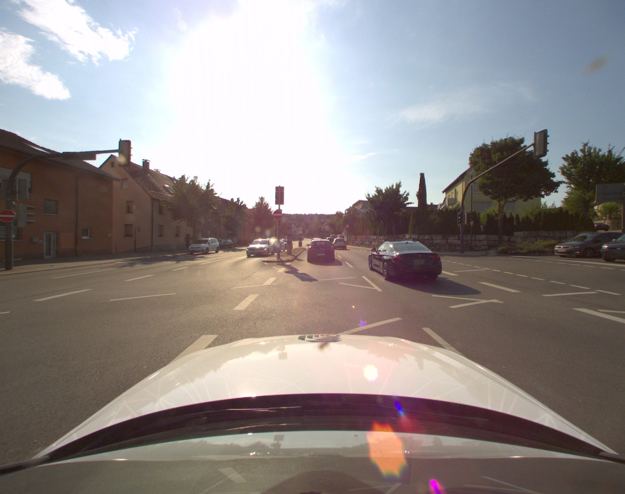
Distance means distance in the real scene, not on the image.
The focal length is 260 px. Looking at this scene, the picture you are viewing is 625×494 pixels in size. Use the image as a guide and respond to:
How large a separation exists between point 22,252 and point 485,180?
34332 millimetres

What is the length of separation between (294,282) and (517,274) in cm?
830

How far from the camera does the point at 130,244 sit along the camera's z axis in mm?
29330

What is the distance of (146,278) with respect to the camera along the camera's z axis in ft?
34.5

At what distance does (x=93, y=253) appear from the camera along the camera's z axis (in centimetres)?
2265

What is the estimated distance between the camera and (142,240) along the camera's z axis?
1150 inches

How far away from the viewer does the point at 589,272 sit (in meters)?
9.44

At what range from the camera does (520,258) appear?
50.5ft

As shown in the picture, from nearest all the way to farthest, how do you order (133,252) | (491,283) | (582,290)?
(582,290) < (491,283) < (133,252)

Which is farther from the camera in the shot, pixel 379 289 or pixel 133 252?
pixel 133 252

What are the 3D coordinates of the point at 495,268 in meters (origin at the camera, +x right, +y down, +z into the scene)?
(8.08, 0.93, 11.39)

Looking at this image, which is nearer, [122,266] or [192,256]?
[122,266]

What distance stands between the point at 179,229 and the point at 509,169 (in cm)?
3691

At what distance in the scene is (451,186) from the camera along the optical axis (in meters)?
44.5

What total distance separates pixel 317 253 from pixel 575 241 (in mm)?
15610

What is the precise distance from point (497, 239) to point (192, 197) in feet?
104

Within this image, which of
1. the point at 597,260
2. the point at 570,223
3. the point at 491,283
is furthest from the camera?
the point at 570,223

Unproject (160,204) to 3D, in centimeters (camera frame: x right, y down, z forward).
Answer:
(-1689, -470, 2894)

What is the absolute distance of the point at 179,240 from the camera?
34.7 meters

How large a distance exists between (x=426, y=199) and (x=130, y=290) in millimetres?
50859

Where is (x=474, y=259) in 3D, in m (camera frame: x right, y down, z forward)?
(9.81, 0.74, 15.61)

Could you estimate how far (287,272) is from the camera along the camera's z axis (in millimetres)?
11652

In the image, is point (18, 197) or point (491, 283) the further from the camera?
point (18, 197)
